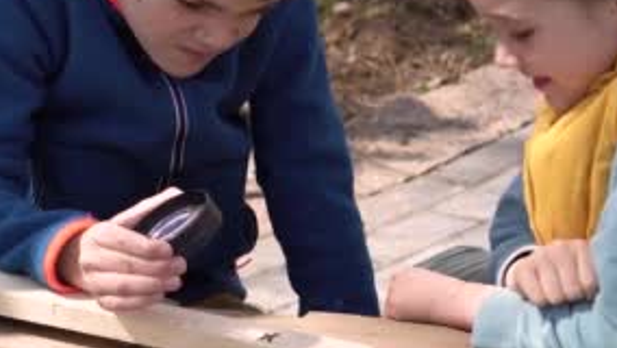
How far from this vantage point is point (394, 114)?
572cm

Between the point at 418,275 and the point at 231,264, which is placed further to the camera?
the point at 231,264

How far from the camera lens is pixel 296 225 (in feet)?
10.8

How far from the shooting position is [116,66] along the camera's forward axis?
113 inches

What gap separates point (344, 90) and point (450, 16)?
0.78m

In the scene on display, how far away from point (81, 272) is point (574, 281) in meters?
0.63

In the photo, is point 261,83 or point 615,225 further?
point 261,83

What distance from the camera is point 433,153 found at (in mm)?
5412

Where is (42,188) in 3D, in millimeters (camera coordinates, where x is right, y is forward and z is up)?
(-423, 3036, -23)

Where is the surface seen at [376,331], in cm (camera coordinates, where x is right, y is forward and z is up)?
(9, 255, -21)

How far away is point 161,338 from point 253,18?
1.82ft

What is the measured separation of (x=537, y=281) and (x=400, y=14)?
13.8ft

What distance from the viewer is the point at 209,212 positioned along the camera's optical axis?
2342 mm

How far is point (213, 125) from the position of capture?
300cm

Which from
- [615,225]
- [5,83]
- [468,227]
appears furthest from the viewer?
[468,227]

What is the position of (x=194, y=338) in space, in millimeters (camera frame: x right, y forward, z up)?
(-139, 2337, -200)

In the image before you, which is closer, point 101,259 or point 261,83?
point 101,259

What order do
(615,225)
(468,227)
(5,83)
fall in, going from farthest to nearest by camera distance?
(468,227), (5,83), (615,225)

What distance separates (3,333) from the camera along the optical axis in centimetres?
246

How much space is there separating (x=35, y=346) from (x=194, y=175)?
0.71m

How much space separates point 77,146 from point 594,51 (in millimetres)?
913

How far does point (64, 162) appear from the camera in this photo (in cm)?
298

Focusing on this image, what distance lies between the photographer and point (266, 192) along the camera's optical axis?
10.9 feet
